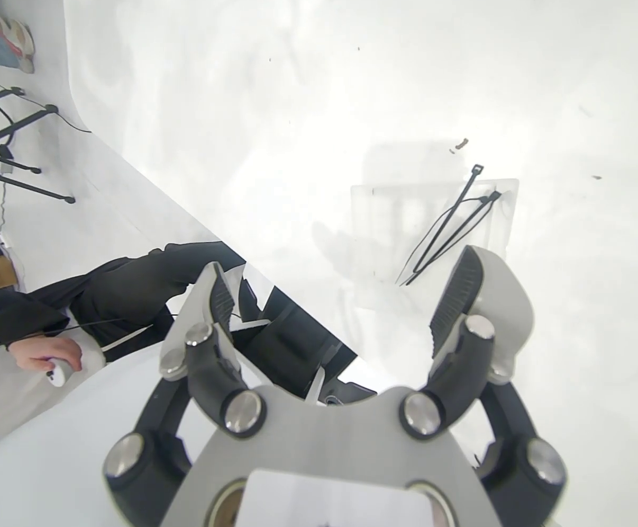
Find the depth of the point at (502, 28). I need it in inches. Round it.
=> 5 inches.
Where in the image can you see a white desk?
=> (296, 90)
